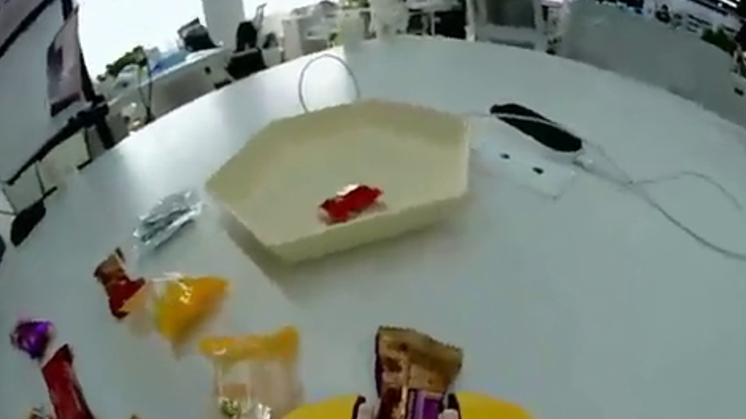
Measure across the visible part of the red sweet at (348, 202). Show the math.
Real size ≈ 4.3 cm
Edge pixels: (321, 217), (378, 188)
Size in pixels = sqrt((378 - 321)^2 + (217 - 188)^2) = 64 px
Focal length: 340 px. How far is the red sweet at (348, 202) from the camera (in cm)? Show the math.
Distance = focal length * real size / size in pixels = 340 * 4.3 / 64 = 22.8 cm
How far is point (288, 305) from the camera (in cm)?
17.9
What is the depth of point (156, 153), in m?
0.39
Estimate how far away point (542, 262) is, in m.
0.19
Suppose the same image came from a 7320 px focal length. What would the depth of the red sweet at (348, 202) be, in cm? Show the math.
Distance = focal length * real size / size in pixels = 7320 * 4.3 / 64 = 491.8 cm
